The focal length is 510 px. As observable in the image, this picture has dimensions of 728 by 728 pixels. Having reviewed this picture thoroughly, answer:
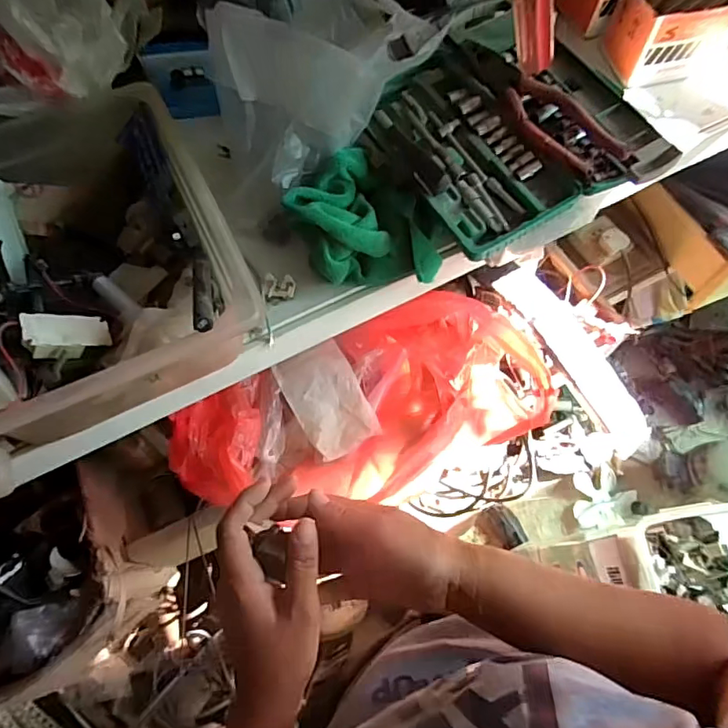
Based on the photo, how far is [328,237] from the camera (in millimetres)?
481

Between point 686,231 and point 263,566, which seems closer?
point 263,566

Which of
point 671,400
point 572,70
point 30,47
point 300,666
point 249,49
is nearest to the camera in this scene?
point 300,666

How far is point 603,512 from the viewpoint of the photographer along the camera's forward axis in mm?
1372

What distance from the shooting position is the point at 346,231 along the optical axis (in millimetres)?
472

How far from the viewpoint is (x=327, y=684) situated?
0.49 m

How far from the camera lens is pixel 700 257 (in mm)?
940

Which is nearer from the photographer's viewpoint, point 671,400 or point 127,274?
point 127,274

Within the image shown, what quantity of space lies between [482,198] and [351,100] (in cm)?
14.6

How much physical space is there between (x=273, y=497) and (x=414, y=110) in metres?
0.40

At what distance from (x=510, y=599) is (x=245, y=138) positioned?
0.45m

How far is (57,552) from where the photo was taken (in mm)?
644

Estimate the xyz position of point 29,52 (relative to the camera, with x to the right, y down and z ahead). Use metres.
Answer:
(-0.302, -0.281, 0.464)

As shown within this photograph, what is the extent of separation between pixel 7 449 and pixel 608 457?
1.39m

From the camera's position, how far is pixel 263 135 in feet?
1.57

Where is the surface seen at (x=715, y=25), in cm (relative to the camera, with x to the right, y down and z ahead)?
(40.0, -38.6, 58.6)

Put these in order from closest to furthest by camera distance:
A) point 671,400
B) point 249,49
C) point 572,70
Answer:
point 249,49, point 572,70, point 671,400

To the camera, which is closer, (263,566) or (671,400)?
(263,566)

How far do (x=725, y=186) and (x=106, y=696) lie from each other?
1.73 metres

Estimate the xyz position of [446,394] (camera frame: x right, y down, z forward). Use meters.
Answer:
(0.106, 0.039, 0.663)

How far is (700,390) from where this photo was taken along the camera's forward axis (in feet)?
4.86

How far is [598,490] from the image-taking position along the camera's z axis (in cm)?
140.2

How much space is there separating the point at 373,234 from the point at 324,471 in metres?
0.32
